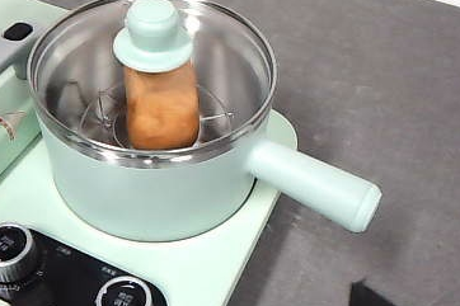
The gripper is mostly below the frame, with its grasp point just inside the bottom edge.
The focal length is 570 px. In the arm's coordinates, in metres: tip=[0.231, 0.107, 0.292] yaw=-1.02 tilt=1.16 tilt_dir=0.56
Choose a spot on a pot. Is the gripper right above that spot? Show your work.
Pot: pixel (165, 188)
Spot straight below the gripper: below the image
Offset right in the image ~ -0.023 m
Offset up in the image ~ 0.168 m
Image right, in the arm's axes = (cos(yaw), sin(yaw)) = (cos(-1.02), sin(-1.02)) = (0.523, -0.852)
Image up, in the arm's axes = (-sin(yaw), cos(yaw)) = (0.852, 0.523)
Move = offset right * image right + offset up * image up = -0.023 * (0.523, -0.852) + 0.168 * (0.852, 0.523) = (0.131, 0.107) m
Target = tip + move = (0.231, 0.107) + (0.131, 0.107) = (0.362, 0.214) m
Distance to move = sqrt(0.131**2 + 0.107**2) = 0.169 m
Lined up (within 0.02 m)? 0.169 >= 0.02, so no
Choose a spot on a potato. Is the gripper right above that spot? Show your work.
Potato: pixel (162, 104)
Spot straight below the gripper: below the image
Offset right in the image ~ -0.026 m
Offset up in the image ~ 0.216 m
Image right, in the arm's axes = (cos(yaw), sin(yaw)) = (cos(-1.02), sin(-1.02)) = (0.523, -0.852)
Image up, in the arm's axes = (-sin(yaw), cos(yaw)) = (0.852, 0.523)
Move = offset right * image right + offset up * image up = -0.026 * (0.523, -0.852) + 0.216 * (0.852, 0.523) = (0.170, 0.135) m
Target = tip + move = (0.231, 0.107) + (0.170, 0.135) = (0.401, 0.242) m
Distance to move = sqrt(0.170**2 + 0.135**2) = 0.217 m
Lined up (within 0.02 m)? 0.217 >= 0.02, so no
